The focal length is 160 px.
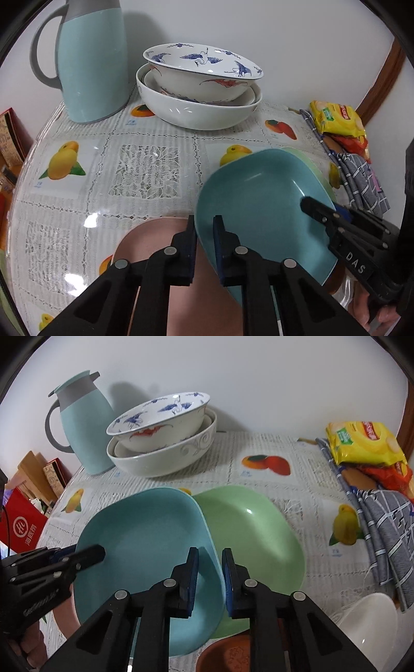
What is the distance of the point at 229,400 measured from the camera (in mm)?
274

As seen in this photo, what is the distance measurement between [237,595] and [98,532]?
5.97 inches

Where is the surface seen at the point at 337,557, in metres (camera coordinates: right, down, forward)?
(0.155, 0.055, 0.143)

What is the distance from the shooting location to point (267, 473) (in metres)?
0.229

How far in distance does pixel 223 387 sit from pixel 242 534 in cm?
29.0

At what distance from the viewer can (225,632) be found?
99 mm

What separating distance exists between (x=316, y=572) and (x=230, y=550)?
0.116 m

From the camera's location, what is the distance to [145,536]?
14.3cm

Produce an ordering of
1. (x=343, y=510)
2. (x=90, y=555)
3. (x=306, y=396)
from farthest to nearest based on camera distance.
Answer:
(x=306, y=396) → (x=343, y=510) → (x=90, y=555)

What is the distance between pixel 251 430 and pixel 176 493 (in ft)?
0.914

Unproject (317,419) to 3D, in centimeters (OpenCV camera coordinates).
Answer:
(24.5, -21.5, 25.9)

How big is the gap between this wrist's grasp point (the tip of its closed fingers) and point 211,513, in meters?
0.061

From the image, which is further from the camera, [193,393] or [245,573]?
[193,393]

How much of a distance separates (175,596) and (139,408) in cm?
33.7

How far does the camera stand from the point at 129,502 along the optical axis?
14.2cm

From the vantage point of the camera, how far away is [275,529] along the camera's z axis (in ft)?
0.520

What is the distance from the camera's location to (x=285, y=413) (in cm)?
27.4

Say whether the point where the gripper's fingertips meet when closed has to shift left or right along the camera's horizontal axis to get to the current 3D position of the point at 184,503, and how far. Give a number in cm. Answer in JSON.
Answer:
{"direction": "left", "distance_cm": 2.3}

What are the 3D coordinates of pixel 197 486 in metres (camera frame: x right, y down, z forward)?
(-0.018, -0.036, 0.221)

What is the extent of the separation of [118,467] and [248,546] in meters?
0.213

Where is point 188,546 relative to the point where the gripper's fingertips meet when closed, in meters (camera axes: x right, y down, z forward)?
(-0.019, -0.009, 0.000)

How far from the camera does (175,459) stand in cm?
19.4

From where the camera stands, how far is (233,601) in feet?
0.223

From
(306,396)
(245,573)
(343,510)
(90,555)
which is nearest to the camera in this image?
(245,573)

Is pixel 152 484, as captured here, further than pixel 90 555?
Yes

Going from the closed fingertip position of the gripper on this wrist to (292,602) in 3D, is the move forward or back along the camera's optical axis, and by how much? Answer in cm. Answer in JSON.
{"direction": "back", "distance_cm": 7.0}

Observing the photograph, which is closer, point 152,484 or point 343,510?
point 343,510
